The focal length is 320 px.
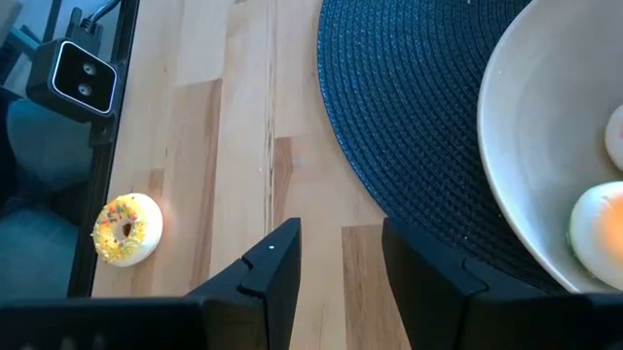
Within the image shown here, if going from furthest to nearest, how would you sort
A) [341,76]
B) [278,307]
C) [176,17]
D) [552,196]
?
[176,17] > [341,76] > [552,196] > [278,307]

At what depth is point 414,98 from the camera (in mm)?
200

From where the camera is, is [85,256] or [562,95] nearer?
[562,95]

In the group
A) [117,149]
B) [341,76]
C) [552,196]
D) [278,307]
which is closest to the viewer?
[278,307]

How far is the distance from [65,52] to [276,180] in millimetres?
174

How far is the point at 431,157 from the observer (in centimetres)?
18.7

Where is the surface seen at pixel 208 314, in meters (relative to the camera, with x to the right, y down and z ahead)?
(-0.012, 0.016, 0.036)

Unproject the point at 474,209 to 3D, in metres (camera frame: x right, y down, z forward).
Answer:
(0.087, 0.019, 0.174)

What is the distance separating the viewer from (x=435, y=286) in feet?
0.225

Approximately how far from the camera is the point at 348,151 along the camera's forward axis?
20.2cm

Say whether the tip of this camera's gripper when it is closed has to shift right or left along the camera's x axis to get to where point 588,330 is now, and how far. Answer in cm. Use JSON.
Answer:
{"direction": "right", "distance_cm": 2.1}

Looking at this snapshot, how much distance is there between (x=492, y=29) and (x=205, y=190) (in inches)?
8.57

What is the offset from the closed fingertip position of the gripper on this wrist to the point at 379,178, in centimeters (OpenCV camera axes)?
(2.7, -1.7, 8.3)

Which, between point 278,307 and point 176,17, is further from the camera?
point 176,17

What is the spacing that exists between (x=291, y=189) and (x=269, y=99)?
0.231ft

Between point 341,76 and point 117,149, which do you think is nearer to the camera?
point 341,76

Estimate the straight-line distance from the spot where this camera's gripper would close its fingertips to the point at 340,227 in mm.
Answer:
83

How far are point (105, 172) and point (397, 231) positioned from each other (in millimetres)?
244

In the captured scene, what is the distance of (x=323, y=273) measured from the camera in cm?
18.6

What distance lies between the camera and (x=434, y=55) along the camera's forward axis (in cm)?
20.4

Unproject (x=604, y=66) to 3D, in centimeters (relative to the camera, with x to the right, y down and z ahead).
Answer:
(15.6, -5.9, 16.9)

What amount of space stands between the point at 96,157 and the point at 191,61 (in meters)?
0.108

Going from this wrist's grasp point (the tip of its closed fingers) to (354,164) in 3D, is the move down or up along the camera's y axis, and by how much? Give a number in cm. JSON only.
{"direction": "up", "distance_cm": 2.5}

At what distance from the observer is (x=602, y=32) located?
6.73 inches

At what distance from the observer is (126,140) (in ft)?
0.831

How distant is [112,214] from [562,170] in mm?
272

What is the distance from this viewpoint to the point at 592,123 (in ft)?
0.539
